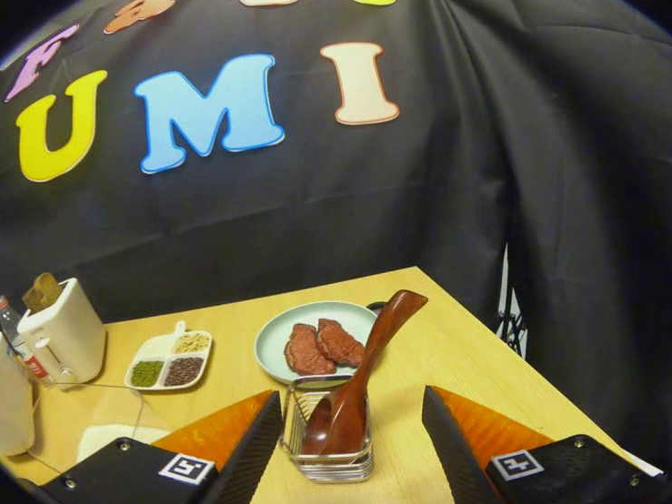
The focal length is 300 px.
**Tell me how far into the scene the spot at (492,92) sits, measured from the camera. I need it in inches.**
23.5 in.

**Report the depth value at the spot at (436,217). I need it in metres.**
0.748 m.

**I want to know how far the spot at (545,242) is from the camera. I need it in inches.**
22.6 in.

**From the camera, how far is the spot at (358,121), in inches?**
26.1 in.

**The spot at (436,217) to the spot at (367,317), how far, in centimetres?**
42.6 cm.

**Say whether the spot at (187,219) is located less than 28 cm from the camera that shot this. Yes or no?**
No.

